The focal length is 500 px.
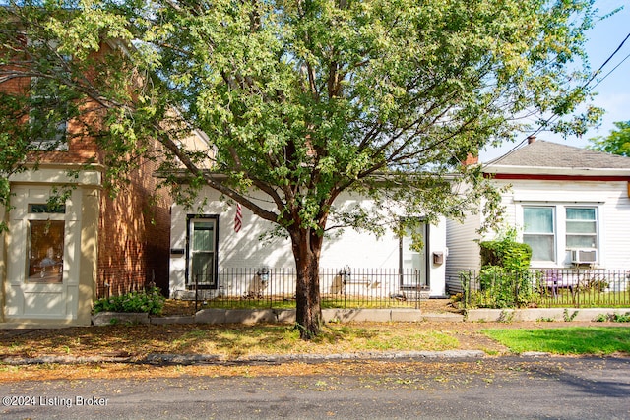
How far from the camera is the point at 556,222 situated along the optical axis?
16125mm

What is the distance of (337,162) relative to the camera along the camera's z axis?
29.0 ft

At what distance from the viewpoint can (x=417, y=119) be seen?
9.38 m

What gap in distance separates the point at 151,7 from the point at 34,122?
132 inches

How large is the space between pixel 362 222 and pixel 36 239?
8.13 metres

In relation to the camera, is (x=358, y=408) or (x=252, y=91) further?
(x=252, y=91)

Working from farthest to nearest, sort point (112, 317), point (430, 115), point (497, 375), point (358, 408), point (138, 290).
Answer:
point (138, 290), point (112, 317), point (430, 115), point (497, 375), point (358, 408)

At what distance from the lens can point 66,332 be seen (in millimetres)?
11305

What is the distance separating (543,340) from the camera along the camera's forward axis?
10.5 metres

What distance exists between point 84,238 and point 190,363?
4.99 metres

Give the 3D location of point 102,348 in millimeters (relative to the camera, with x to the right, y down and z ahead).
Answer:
(-4277, 2798, 9992)

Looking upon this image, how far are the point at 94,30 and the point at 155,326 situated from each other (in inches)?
286

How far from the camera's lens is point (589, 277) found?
15.7 metres

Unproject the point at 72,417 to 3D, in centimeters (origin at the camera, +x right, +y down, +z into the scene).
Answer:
(-292, 250, 597)

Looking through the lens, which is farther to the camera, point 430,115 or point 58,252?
point 58,252

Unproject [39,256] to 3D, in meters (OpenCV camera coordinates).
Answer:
(-6.86, 1.15, 12.35)

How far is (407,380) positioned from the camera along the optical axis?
25.6 feet

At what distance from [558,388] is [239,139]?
613 cm

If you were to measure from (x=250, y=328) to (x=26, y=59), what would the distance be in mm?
7708

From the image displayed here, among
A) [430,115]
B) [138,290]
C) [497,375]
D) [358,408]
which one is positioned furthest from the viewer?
[138,290]

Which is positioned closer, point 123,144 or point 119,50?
point 123,144

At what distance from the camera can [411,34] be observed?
8414 millimetres

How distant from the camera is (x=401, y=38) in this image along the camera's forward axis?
8.33m
